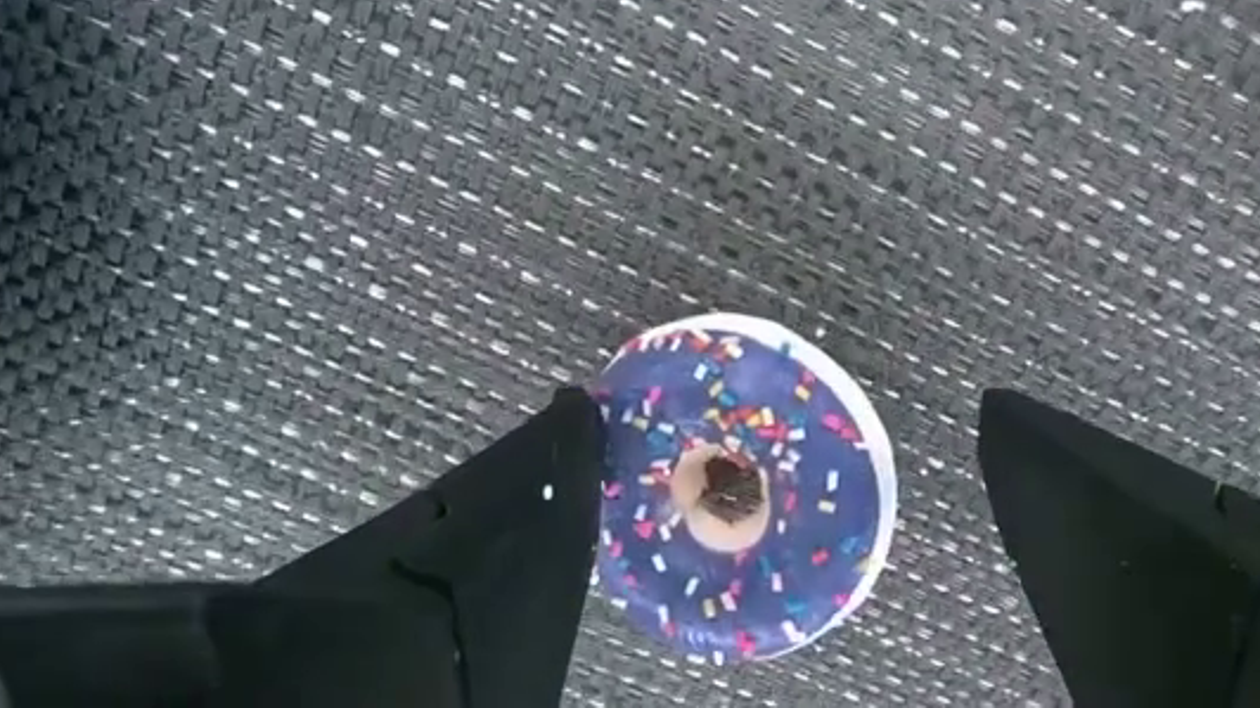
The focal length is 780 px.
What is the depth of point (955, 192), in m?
0.12
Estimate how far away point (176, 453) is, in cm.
13.0
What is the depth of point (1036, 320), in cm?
12.3
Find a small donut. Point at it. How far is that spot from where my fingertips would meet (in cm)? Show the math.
Where the fingertips would meet: at (799, 425), depth ≈ 10.9 cm
Small donut: at (751, 474), depth ≈ 10.0 cm
Forward = object depth - fingertip depth = 10.0 - 10.9 = -0.9 cm
Right of the fingertips ≈ -0.7 cm
Down from the fingertips ≈ 0.5 cm
Straight-line distance = √(forward² + right² + down²) = √((-0.9)² + (-0.7)² + 0.5²) = 1.2 cm
